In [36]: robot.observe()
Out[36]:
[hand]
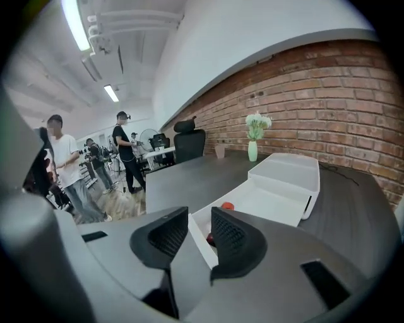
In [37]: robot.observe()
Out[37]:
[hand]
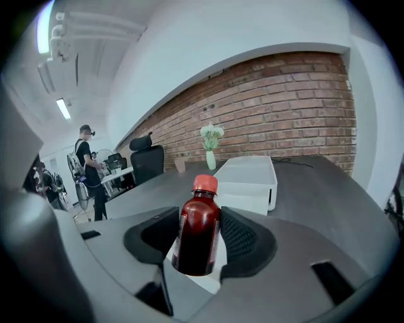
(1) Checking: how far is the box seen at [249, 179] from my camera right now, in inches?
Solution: ~10.6 in
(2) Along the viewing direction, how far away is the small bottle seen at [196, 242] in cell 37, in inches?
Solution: ~3.6 in
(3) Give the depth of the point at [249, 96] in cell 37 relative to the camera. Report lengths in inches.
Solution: ~21.1 in
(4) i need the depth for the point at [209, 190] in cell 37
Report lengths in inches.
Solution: ~4.3 in
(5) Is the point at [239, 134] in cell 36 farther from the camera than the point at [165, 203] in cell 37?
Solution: yes
